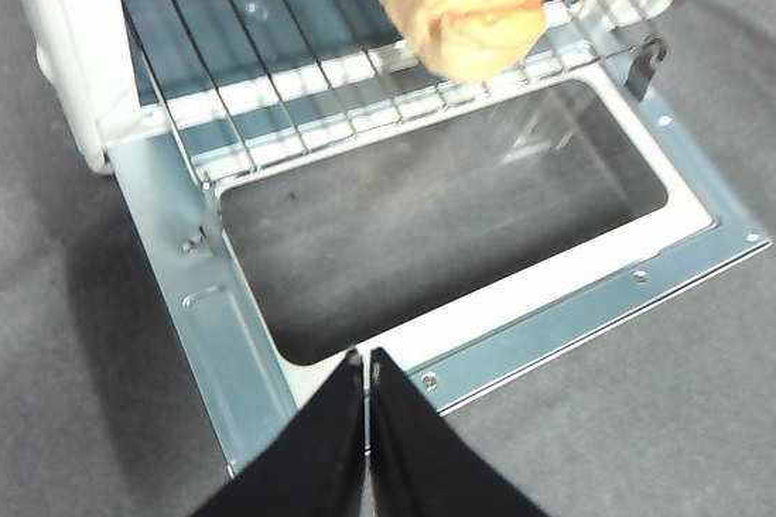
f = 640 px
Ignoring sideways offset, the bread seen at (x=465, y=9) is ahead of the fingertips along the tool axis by 16.3 centimetres.
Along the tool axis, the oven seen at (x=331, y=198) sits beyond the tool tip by 20.7 centimetres.
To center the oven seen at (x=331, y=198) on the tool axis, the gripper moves 2.0 centimetres left and 4.0 centimetres down.
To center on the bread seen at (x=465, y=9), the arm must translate right.
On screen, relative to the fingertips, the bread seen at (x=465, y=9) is higher.
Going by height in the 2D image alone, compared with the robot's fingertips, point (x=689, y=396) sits lower.
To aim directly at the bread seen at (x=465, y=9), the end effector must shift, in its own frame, up.
